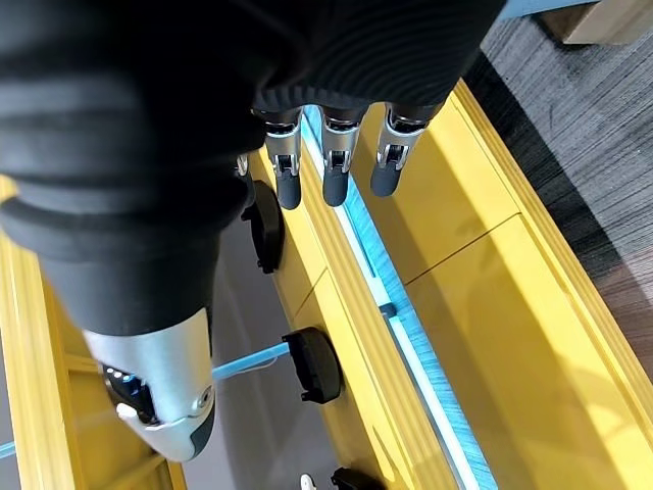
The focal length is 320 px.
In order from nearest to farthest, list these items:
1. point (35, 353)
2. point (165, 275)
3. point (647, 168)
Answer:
1. point (165, 275)
2. point (35, 353)
3. point (647, 168)

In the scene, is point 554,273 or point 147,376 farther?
point 554,273

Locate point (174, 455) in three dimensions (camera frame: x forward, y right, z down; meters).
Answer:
(0.089, -0.038, 0.054)

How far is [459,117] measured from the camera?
0.51 metres

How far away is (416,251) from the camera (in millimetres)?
717

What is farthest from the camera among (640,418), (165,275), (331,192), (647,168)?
(647,168)

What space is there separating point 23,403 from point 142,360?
344 millimetres

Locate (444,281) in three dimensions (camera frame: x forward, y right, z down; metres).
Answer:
(0.669, 0.276, 0.042)

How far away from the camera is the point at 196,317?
69 mm

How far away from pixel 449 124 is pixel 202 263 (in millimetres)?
574

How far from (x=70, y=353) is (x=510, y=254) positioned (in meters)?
0.61

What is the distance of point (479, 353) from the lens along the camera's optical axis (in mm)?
645

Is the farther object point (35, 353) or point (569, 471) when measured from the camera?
point (569, 471)

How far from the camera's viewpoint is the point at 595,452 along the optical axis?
477 millimetres

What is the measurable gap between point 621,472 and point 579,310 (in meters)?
0.24

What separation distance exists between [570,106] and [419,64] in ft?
2.22

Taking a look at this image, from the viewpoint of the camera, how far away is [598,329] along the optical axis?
42.7cm

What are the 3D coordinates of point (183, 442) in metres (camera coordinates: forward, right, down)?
(0.086, -0.034, 0.048)

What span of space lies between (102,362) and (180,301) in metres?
0.02

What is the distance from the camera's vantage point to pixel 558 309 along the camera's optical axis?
459mm

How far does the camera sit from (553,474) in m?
0.57

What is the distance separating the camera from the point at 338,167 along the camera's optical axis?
16.9 centimetres

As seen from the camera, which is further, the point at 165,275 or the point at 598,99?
the point at 598,99
